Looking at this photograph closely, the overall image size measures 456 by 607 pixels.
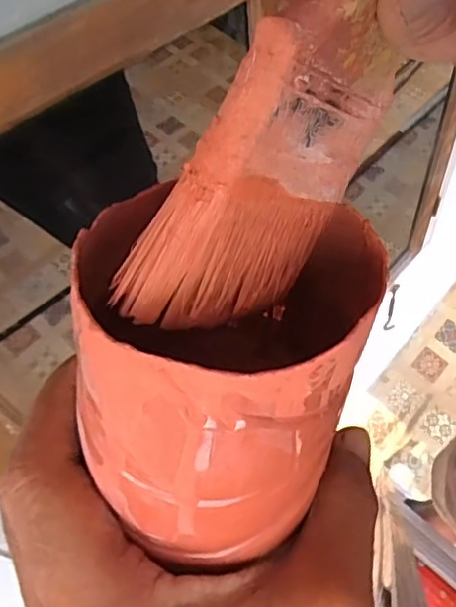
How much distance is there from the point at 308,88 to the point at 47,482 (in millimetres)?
127

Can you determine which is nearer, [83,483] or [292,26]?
[292,26]

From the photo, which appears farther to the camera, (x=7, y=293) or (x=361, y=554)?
(x=7, y=293)

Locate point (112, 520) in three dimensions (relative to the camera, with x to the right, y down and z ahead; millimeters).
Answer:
(-29, 56, 182)

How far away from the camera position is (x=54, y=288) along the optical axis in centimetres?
267.4

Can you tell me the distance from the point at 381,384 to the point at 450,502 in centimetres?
169.0

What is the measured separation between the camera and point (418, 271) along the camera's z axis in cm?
254.8

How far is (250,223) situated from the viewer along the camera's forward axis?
0.486 feet

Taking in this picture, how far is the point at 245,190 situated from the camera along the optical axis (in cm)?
13.8

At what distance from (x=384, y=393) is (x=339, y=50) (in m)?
2.253

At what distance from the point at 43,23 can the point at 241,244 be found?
0.315 metres

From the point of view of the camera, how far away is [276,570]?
0.189 meters

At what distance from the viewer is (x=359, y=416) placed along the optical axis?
7.259 feet

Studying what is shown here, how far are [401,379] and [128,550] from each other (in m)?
2.217

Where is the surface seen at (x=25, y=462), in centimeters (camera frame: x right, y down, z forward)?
(-5.3, 4.0, 18.5)

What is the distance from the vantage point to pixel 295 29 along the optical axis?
0.119m

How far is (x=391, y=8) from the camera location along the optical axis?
0.413 ft

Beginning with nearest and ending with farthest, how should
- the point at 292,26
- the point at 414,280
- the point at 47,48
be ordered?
the point at 292,26, the point at 47,48, the point at 414,280

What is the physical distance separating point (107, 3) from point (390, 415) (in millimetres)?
2029

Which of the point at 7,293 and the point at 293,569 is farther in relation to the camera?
the point at 7,293

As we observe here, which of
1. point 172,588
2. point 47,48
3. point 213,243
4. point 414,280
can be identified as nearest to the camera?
point 213,243

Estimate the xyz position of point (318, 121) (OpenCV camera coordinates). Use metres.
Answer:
(0.023, -0.047, 0.143)

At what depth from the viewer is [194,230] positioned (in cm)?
14.1
